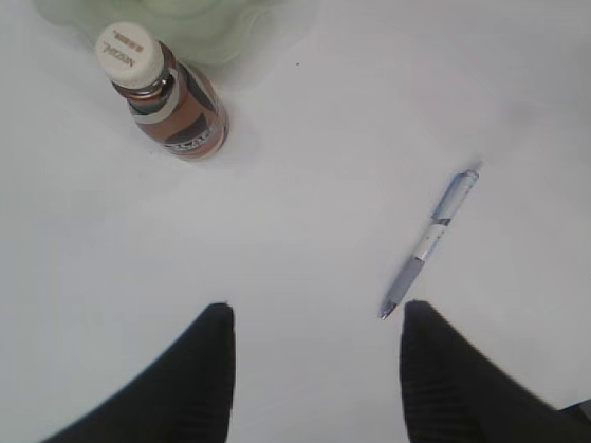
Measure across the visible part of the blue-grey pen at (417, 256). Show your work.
Physical size: about 13.9 cm
Edge pixels: (381, 317), (471, 169)
Size in the image = sqrt((471 - 381)^2 + (317 - 169)^2) = 173 px
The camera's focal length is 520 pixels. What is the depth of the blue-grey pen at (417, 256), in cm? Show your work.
Distance = focal length * physical size / size in the image = 520 * 13.9 / 173 = 41.8 cm
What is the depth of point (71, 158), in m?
0.43
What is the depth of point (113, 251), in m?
0.42
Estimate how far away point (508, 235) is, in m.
0.42
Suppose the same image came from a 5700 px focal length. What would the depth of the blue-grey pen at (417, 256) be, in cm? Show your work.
Distance = focal length * physical size / size in the image = 5700 * 13.9 / 173 = 458.0 cm
